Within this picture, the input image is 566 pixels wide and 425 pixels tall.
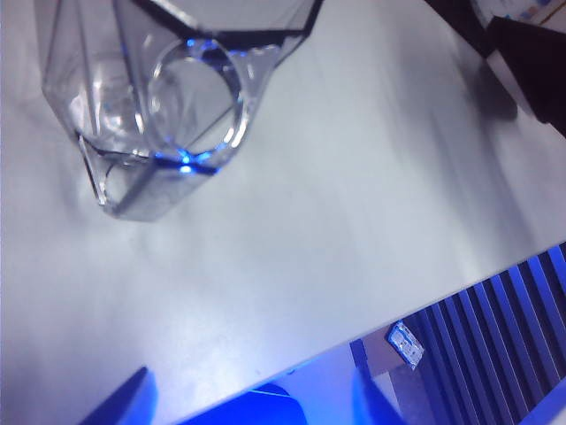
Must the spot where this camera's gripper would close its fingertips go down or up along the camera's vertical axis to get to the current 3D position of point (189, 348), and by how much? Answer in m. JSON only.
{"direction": "down", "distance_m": 0.020}

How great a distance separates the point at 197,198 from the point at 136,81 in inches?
4.28

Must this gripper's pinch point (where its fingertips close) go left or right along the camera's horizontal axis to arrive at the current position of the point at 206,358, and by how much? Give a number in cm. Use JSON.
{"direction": "left", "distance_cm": 2.7}

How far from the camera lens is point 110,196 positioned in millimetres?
174

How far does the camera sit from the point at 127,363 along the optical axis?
0.159m

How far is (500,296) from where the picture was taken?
3.189ft

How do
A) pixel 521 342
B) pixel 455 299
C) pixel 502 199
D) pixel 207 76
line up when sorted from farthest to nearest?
pixel 455 299 > pixel 521 342 > pixel 502 199 > pixel 207 76

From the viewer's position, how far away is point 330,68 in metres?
0.271

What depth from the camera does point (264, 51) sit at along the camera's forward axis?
0.105m

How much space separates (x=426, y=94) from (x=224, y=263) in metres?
0.224

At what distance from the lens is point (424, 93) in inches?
12.55

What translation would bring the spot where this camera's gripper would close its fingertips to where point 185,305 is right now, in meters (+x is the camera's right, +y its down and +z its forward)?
(-0.037, 0.003, 0.082)

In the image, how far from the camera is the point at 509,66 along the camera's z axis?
27.7 cm

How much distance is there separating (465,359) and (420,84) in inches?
36.49

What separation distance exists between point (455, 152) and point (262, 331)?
0.216 metres

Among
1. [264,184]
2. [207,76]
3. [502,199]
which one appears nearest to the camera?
[207,76]

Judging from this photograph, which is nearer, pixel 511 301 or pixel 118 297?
pixel 118 297

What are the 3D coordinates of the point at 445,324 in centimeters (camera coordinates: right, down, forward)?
(41.8, 29.9, 108.8)

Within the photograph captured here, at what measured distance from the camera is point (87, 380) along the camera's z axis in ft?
0.495

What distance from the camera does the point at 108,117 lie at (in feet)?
0.605

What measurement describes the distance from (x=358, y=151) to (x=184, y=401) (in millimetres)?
175

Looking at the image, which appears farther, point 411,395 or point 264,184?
point 411,395

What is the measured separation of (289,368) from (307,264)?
0.174ft

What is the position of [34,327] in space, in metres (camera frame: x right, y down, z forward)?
(-0.094, 0.041, 0.147)

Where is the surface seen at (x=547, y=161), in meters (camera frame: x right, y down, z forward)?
(0.250, -0.050, 0.392)

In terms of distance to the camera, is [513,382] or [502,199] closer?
[502,199]

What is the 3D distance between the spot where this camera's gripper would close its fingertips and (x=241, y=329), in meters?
0.094
